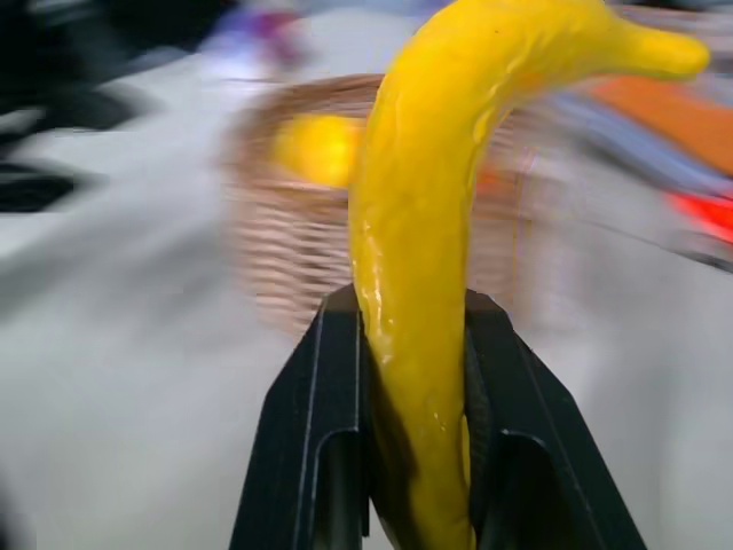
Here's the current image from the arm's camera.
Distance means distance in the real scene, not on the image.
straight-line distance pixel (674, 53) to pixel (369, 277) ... 0.10 m
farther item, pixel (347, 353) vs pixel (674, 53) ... pixel (674, 53)
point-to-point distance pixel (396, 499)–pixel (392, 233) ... 0.04 m
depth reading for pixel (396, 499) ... 0.07 m
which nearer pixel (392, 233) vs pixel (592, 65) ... pixel (392, 233)
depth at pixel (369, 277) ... 0.07 m
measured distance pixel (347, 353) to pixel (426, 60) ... 0.05 m
